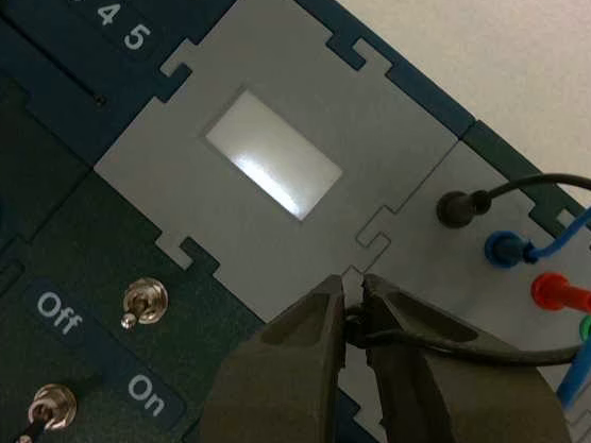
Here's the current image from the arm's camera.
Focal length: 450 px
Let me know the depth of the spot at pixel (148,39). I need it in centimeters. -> roughly 17.5 cm
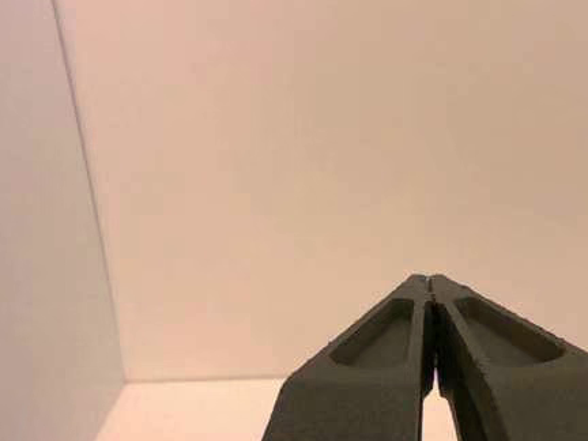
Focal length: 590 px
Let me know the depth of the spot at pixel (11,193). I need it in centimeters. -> roughly 53.0 cm
